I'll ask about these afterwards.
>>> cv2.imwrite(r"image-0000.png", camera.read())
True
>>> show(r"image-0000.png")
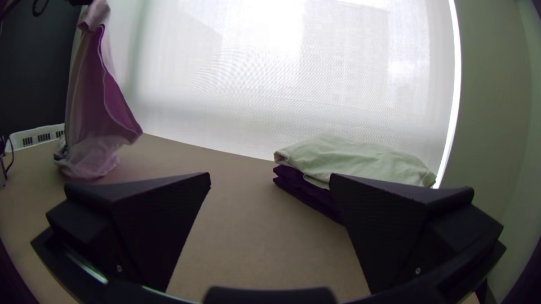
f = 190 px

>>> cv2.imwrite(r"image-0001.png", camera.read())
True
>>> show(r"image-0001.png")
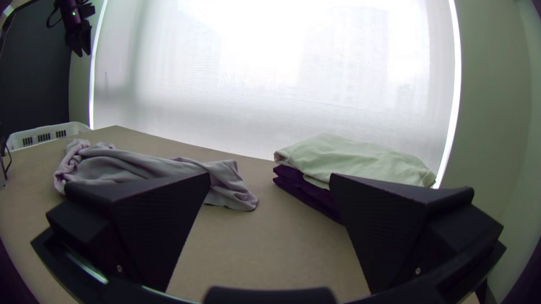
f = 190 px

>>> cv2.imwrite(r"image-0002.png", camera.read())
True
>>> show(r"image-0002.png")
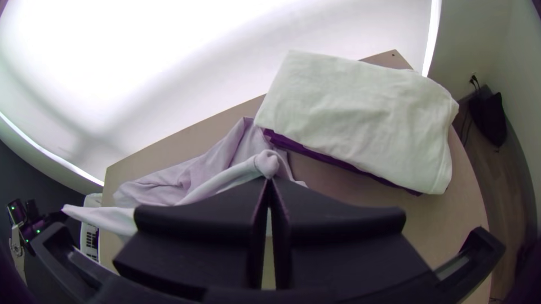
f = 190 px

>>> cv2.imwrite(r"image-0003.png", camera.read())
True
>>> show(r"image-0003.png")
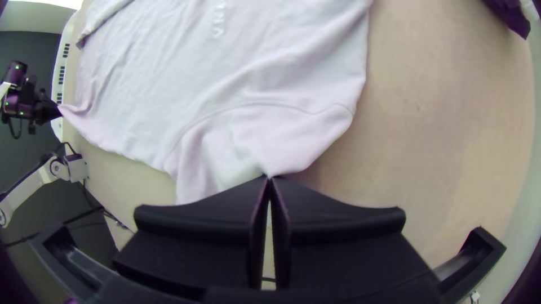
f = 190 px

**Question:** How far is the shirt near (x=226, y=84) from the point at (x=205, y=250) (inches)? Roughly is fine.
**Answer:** 6

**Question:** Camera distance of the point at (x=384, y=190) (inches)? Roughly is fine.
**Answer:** 6

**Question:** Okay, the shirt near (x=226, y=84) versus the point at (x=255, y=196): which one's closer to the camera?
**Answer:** point at (x=255, y=196)

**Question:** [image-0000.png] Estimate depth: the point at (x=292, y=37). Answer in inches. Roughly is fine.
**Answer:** 23

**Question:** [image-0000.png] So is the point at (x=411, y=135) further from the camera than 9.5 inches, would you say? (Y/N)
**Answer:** Y

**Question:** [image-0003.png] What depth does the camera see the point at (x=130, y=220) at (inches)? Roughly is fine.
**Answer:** 11

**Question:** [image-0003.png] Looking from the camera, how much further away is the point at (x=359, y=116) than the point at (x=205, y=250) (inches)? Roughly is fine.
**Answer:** 5

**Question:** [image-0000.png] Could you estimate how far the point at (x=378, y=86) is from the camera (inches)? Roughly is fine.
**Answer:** 21

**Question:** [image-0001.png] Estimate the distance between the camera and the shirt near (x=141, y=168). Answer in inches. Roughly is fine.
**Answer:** 12

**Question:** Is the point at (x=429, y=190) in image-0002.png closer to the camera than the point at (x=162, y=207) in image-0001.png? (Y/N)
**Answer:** N

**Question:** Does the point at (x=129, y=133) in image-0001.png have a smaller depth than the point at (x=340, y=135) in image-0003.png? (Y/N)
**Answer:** N

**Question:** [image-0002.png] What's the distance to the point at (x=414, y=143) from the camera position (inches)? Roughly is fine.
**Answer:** 7

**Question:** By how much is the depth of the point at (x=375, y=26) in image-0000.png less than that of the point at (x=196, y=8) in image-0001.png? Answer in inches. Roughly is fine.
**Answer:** 4

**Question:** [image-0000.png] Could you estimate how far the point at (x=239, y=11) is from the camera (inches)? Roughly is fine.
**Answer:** 23

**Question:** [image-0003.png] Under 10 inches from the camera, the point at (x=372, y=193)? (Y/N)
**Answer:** Y

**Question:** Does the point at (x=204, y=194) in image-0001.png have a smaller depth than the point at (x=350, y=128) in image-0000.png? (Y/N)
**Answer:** Y

